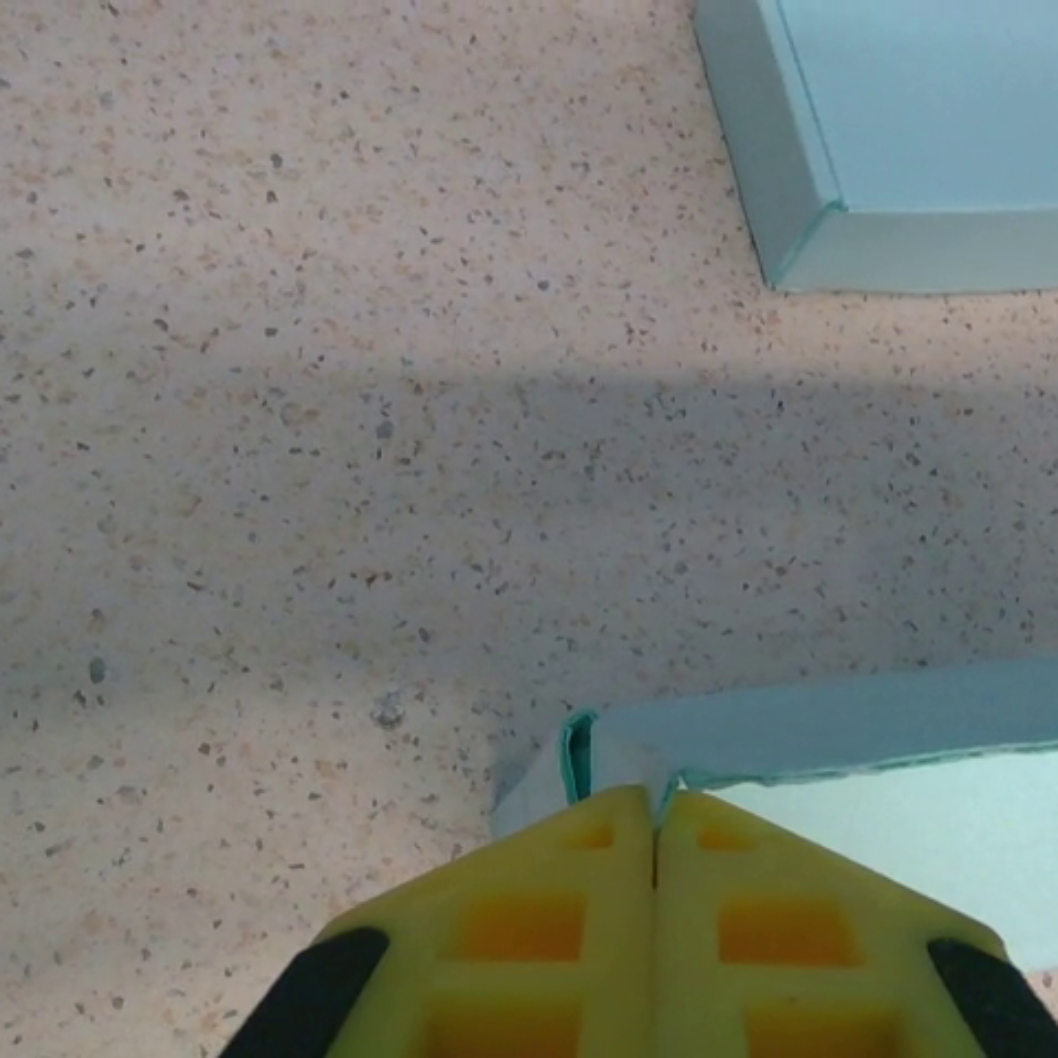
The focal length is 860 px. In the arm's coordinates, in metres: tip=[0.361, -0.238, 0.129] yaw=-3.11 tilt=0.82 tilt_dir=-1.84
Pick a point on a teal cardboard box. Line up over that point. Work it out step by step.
Teal cardboard box: at (926, 144)
Spot straight below the gripper: (511, 815)
Offset right in the picture ≈ 0.103 m
Offset up in the picture ≈ 0.180 m
Picture right, in the arm's axes = (cos(yaw), sin(yaw)) = (cos(-3.11), sin(-3.11)) = (-1.000, -0.032)
Picture up, in the arm's axes = (-sin(yaw), cos(yaw)) = (0.032, -1.000)
Move = offset right × picture right + offset up × picture up = 0.103 × (-1.000, -0.032) + 0.180 × (0.032, -1.000) = (-0.097, -0.183) m
Target = tip + move = (0.361, -0.238) + (-0.097, -0.183) = (0.264, -0.421) m
Distance to move = √((-0.097)² + (-0.183)²) = 0.207 m
Lined up already (within 0.02 m)? 0.207 ≥ 0.02, so no
